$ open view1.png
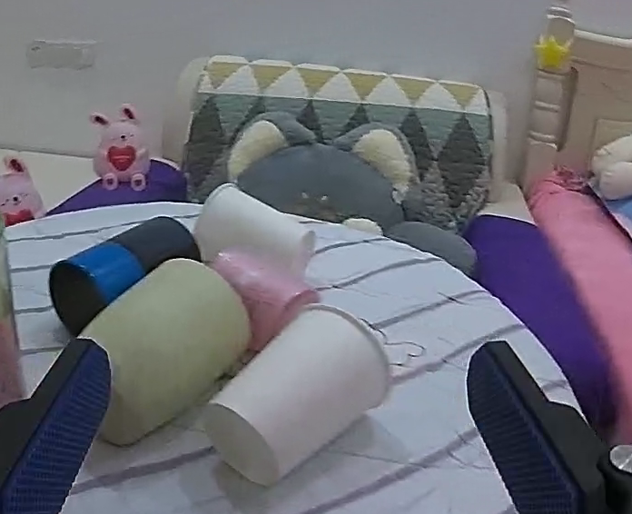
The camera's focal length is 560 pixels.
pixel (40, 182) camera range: 1.291 meters.
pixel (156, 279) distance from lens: 0.320 meters.
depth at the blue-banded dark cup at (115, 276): 0.350 meters.
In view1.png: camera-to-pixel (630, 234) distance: 0.936 meters.
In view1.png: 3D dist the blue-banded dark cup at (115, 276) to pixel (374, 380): 0.178 meters.
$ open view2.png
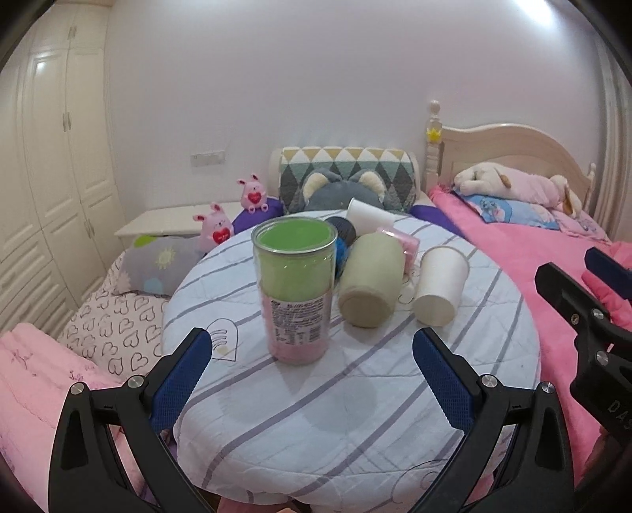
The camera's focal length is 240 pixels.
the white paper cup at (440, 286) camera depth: 0.236 meters.
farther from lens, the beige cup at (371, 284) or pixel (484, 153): Pixel (484, 153).
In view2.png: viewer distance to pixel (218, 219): 0.657 meters.
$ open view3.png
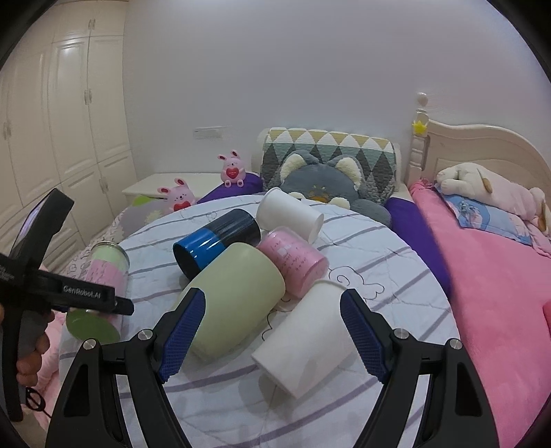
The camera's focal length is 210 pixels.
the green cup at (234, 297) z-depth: 0.162 meters.
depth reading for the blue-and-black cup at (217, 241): 0.240 meters.
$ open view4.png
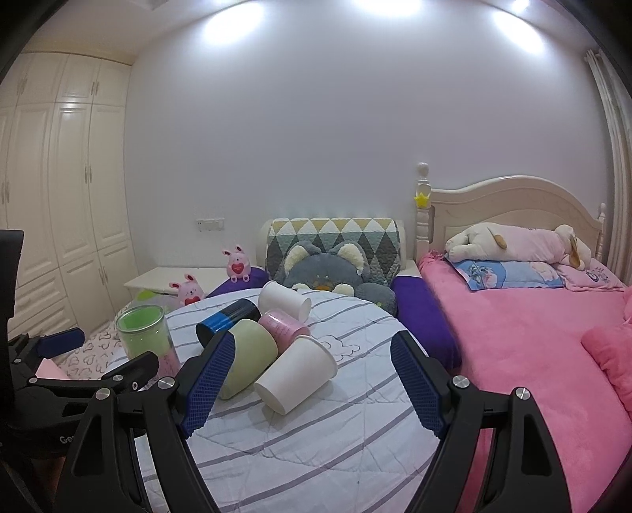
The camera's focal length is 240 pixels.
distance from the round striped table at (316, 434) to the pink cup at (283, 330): 0.161 meters.
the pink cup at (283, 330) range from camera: 0.344 meters.
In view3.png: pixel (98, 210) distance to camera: 1.354 meters.
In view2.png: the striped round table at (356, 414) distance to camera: 0.174 meters.
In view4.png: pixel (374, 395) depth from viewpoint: 0.267 meters.
